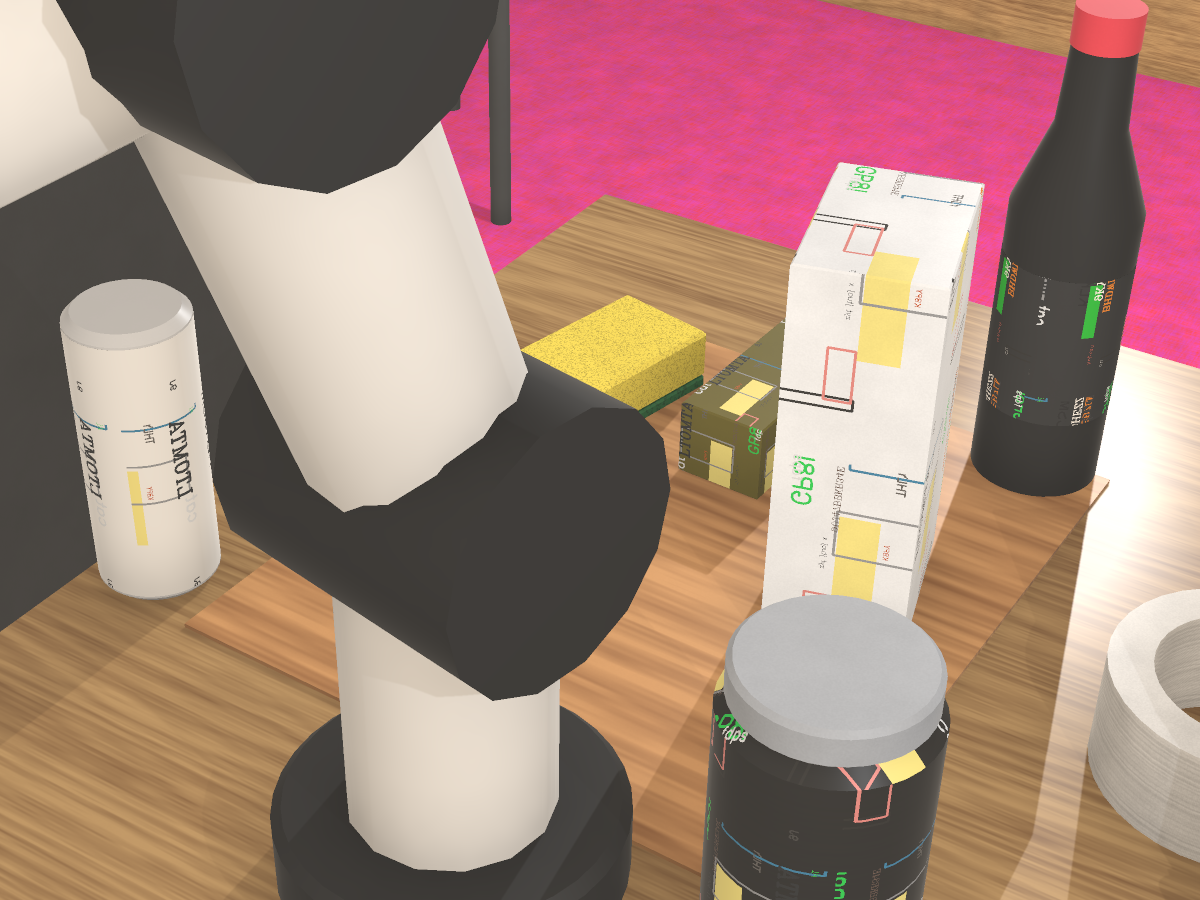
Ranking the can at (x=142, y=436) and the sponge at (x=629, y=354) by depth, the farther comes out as the sponge.
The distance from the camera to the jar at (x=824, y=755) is 58.6 cm.
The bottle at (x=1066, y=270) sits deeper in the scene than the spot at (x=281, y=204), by 36.8 cm.
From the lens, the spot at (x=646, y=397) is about 95.9 cm away.
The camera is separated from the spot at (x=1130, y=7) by 81.2 cm.
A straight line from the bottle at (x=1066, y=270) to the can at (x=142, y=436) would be 40.2 cm long.
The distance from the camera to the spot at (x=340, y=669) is 64.4 cm.
